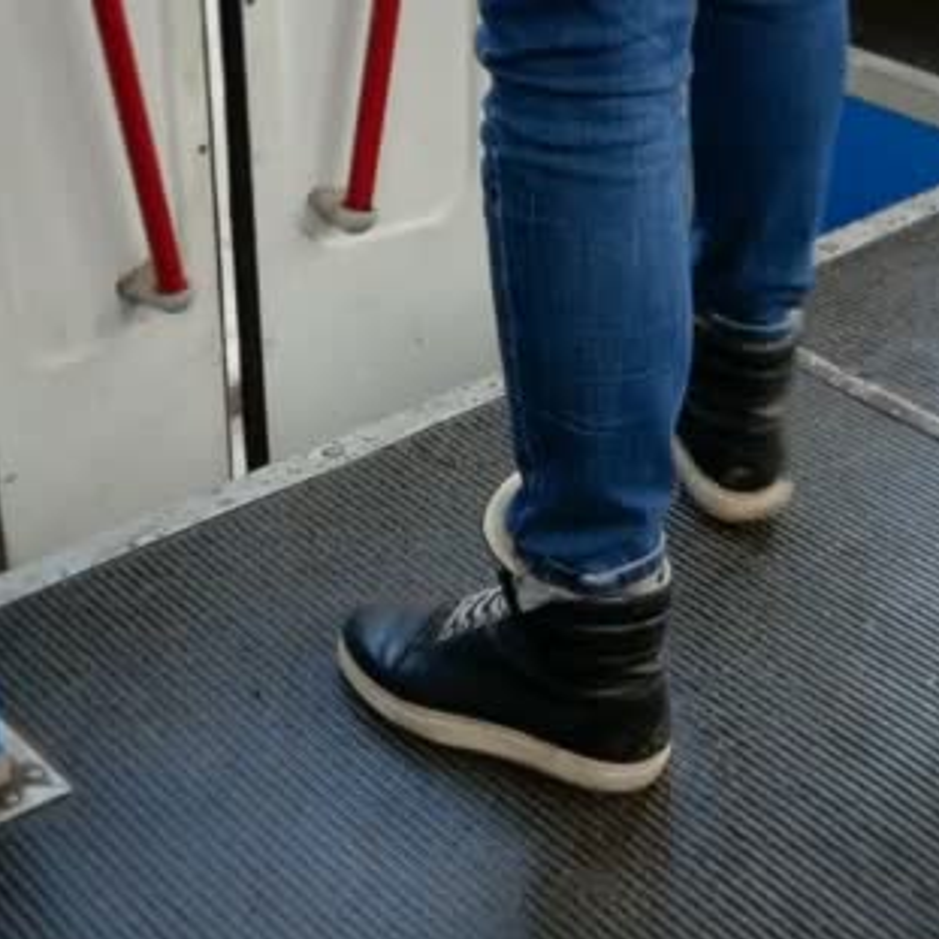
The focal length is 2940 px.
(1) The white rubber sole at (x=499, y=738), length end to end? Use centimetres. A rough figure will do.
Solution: 26 centimetres.
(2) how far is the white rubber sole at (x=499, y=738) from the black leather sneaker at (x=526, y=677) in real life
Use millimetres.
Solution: 77 millimetres.
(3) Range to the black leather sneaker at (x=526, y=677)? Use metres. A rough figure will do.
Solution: 2.28 metres.
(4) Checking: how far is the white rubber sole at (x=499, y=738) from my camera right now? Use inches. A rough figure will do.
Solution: 92 inches.
